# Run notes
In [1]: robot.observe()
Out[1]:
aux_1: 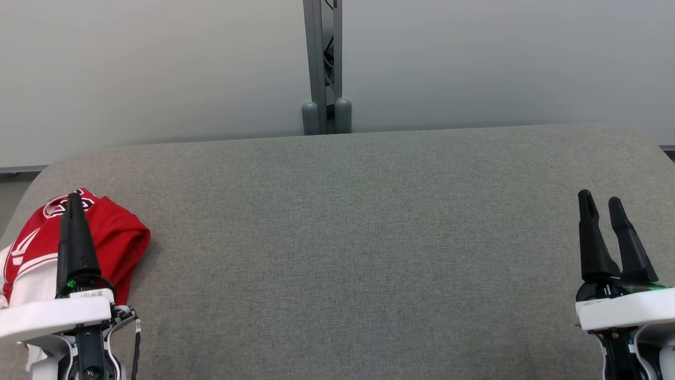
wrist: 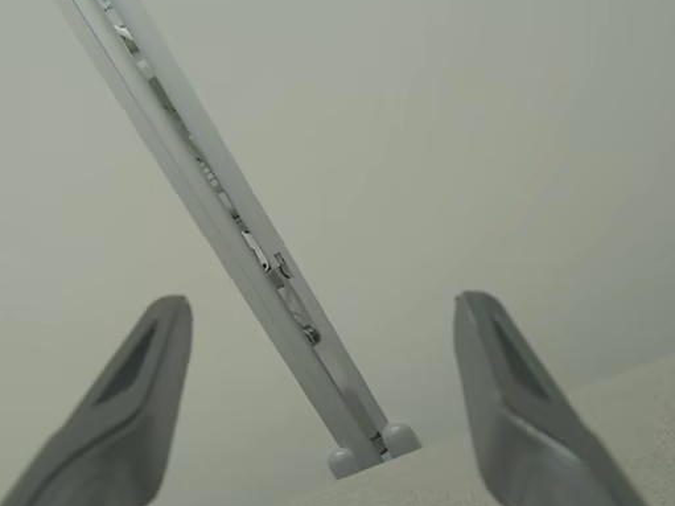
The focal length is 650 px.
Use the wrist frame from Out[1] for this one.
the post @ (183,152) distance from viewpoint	71 centimetres.
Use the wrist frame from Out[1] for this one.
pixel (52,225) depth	76 centimetres.
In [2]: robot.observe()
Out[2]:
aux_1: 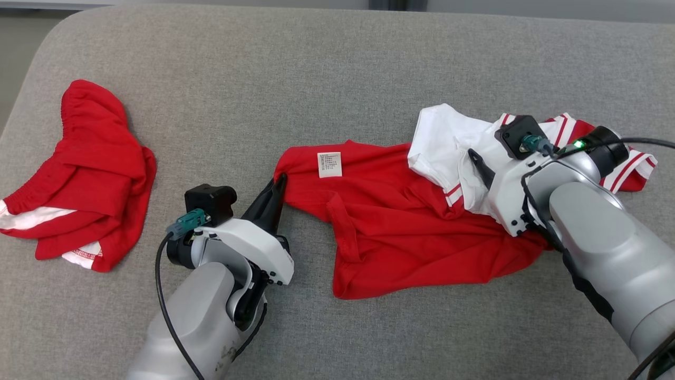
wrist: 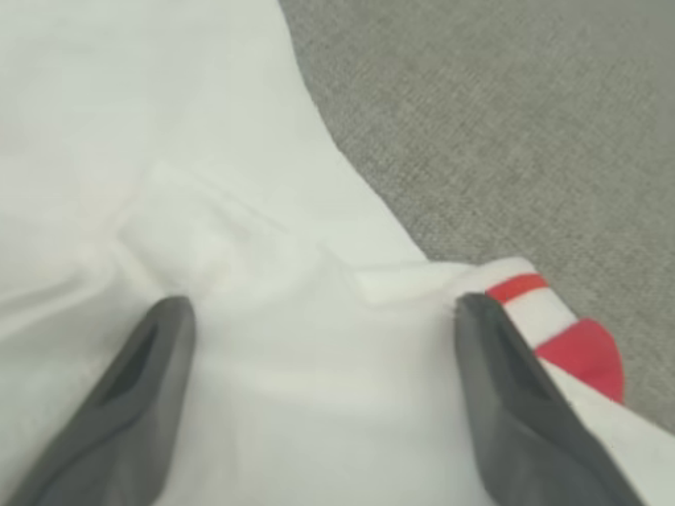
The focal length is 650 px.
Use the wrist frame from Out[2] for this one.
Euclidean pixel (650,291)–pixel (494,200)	5 centimetres.
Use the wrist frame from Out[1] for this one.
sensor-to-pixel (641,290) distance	70 centimetres.
